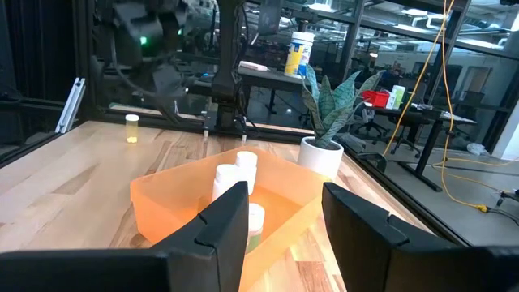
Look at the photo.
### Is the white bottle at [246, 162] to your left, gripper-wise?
yes

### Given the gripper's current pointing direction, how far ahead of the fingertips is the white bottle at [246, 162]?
27 centimeters in the pointing direction.

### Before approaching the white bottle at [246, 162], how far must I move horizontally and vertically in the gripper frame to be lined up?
It's 4 centimeters left and 11 centimeters down.

